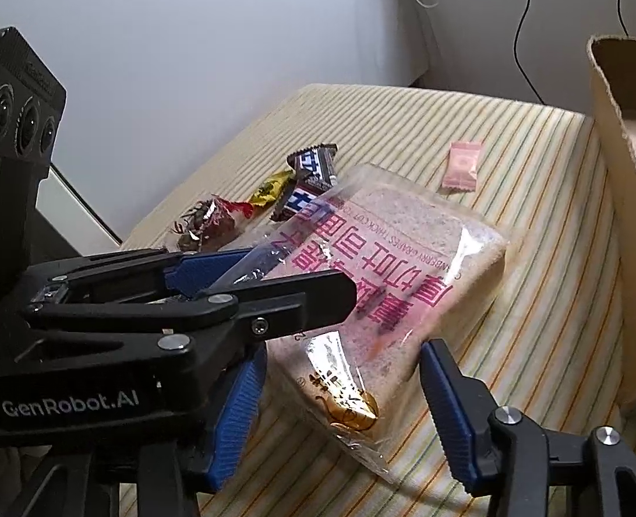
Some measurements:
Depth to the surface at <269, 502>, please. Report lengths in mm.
134 mm.

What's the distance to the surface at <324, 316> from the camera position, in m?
0.117 m.

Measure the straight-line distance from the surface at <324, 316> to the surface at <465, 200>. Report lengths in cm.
13.8 cm.

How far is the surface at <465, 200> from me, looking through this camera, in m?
0.207 m.

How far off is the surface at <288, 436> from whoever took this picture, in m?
0.154 m.

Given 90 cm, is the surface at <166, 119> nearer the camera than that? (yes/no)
Yes.

